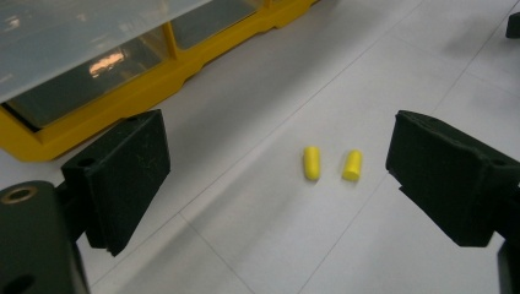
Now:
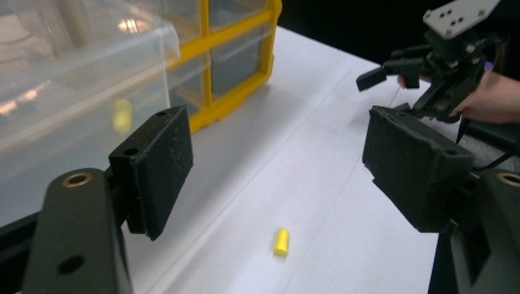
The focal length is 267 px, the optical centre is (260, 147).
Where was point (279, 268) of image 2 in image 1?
[347, 194]
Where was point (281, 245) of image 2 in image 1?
[353, 168]
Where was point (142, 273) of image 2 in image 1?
[187, 180]
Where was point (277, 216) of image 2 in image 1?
[347, 137]
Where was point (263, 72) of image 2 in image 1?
out of view
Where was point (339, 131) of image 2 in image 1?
[428, 50]
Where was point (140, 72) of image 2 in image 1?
out of view
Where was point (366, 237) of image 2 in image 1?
hidden
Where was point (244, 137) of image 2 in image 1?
[308, 49]
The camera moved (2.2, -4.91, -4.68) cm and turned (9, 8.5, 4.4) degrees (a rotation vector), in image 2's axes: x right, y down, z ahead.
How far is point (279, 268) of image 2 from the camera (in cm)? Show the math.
Same point in image 1: (347, 194)
Lens distortion: small
With the camera's turn undone = (347, 194) rotated by (-9, -8.5, -4.4) degrees = (312, 231)
Shift in y = 231 - 268 = -37 px
Pixels from centre = 231 - 147 = 84 px
Depth = (focal length * move down - pixels from centre * move ahead) / shift = (267 * (-4.91) - 84 * (-4.68)) / (-37) = (-1310.97 - (-393.12)) / (-37) = -917.85 / (-37) = 24.8 cm
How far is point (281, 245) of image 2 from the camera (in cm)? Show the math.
Same point in image 1: (353, 168)
Lens distortion: small
With the camera's turn undone = (353, 168) rotated by (-9, -8.5, -4.4) degrees = (315, 204)
Shift in y = 204 - 245 = -41 px
Pixels from centre = 204 - 147 = 57 px
Depth = (focal length * move down - pixels from centre * move ahead) / shift = (267 * (-4.91) - 57 * (-4.68)) / (-41) = (-1310.97 - (-266.76)) / (-41) = -1044.21 / (-41) = 25.5 cm
